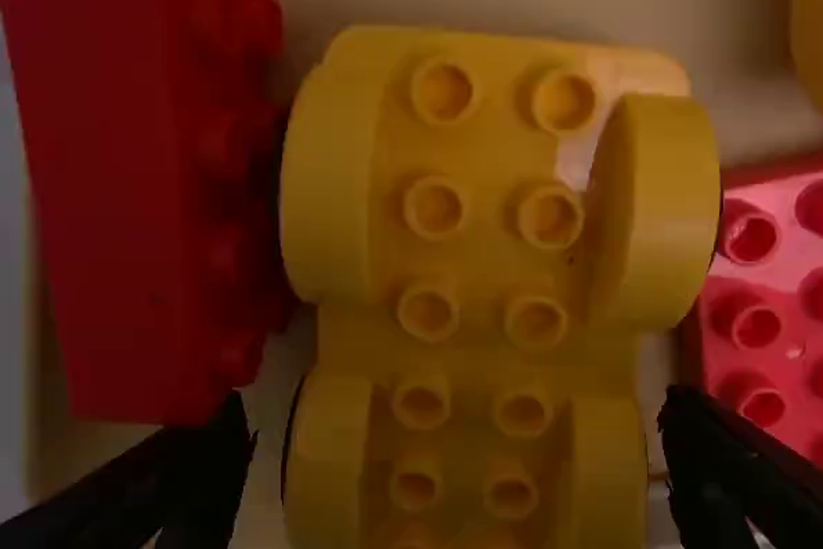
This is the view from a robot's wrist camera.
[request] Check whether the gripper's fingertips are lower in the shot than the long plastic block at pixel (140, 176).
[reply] Yes.
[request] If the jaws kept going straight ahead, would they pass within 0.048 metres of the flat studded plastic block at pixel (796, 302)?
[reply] No.
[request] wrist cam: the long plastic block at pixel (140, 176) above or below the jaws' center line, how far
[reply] 0.049 metres up.
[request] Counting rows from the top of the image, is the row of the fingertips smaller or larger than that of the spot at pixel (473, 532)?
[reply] Smaller.
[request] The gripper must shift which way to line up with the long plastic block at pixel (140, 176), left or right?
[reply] Left.
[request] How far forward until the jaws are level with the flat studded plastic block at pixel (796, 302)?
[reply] 0.007 metres.
